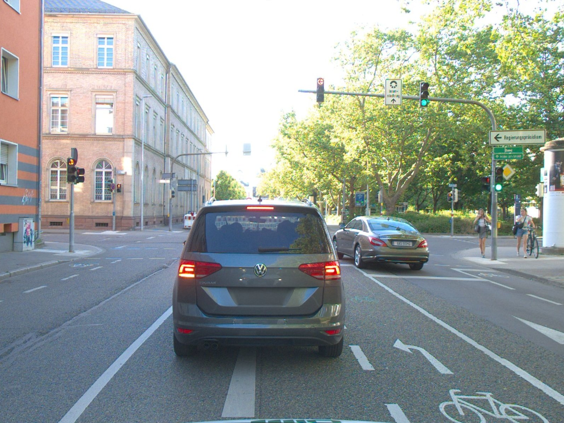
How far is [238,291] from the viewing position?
5.38 metres

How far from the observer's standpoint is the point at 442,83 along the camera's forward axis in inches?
1588

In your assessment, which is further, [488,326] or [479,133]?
[479,133]

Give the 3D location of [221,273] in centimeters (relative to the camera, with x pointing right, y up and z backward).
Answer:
(-56, -55, -526)

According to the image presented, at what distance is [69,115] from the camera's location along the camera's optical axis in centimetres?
3731

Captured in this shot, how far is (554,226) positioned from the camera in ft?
72.0

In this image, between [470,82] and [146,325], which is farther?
[470,82]

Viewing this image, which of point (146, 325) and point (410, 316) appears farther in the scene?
point (410, 316)

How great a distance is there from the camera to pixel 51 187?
37.7 meters

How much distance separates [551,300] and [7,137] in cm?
1605

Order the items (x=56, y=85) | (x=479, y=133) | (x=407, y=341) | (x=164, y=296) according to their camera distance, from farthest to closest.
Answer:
(x=479, y=133) > (x=56, y=85) > (x=164, y=296) > (x=407, y=341)

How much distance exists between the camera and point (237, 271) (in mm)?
5256

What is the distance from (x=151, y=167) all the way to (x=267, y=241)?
39695 millimetres

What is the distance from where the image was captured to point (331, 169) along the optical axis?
219ft

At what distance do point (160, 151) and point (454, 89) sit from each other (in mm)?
23531

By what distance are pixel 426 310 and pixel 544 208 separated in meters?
15.4

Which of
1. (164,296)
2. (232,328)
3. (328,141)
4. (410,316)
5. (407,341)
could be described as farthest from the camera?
(328,141)

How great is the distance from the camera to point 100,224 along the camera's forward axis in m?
37.8

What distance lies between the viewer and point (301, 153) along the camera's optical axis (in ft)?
218

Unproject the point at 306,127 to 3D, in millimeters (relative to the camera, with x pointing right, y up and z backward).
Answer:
(2761, 8984, -63647)

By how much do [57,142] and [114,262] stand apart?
23779mm

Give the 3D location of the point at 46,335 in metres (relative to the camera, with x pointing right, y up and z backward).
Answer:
(-2.96, -1.48, -7.07)

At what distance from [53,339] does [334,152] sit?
183 ft
